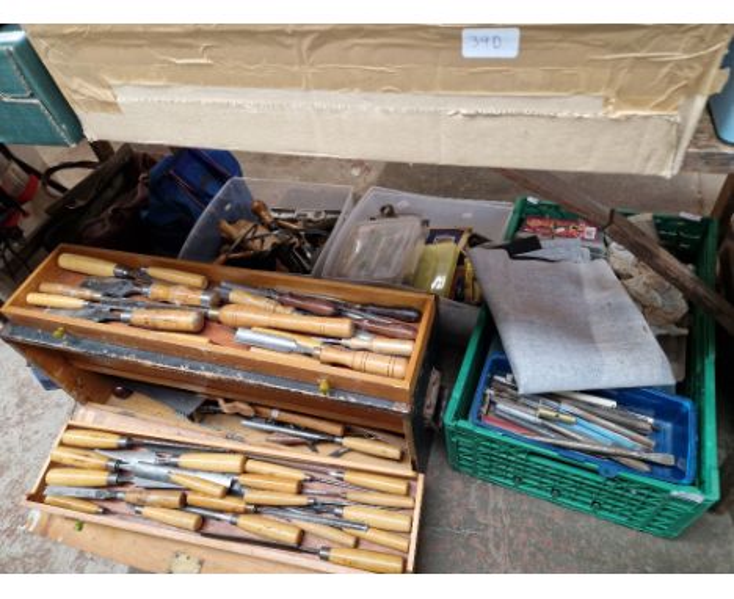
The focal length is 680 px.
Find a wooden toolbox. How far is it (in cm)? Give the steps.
Location: (195, 544)
Opposite edges: (25, 500), (417, 535)
Apparent size = sqrt((417 - 25)^2 + (535 - 500)^2) = 394 px
Real size: about 62.0 cm
Distance = focal length * real size / apparent size = 680 * 62.0 / 394 = 107.0 cm
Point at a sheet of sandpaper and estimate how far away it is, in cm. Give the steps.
Location: (568, 325)
Opposite edges: (471, 257), (673, 383)
Apparent size = sqrt((673 - 471)^2 + (383 - 257)^2) = 238 px
Real size: about 36.1 cm
Distance = focal length * real size / apparent size = 680 * 36.1 / 238 = 103.1 cm
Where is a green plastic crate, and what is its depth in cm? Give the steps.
Location: (585, 479)
Opposite edges: (535, 494), (714, 221)
Apparent size = sqrt((714 - 535)^2 + (494 - 221)^2) = 326 px
Real size: about 49.4 cm
Distance = focal length * real size / apparent size = 680 * 49.4 / 326 = 103.0 cm
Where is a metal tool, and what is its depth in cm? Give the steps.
Location: (333, 554)
Opposite edges: (201, 533), (403, 566)
Apparent size = sqrt((403 - 201)^2 + (566 - 533)^2) = 205 px
Real size: about 29.5 cm
Distance = focal length * real size / apparent size = 680 * 29.5 / 205 = 97.9 cm
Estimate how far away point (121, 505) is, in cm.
108.5
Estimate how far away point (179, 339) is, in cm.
93.9
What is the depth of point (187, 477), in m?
1.066
